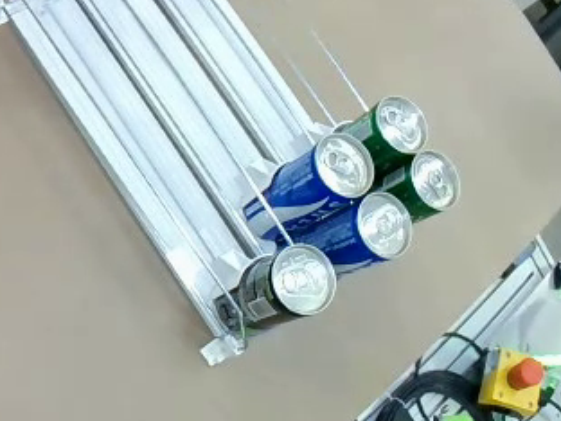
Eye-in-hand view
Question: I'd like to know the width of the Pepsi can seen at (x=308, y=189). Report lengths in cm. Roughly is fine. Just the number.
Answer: 5

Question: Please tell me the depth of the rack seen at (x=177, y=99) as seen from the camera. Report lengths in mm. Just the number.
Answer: 595

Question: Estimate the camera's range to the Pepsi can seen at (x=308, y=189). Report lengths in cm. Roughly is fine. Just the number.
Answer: 49

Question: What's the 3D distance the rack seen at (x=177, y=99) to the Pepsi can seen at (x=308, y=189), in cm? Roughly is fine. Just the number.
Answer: 18

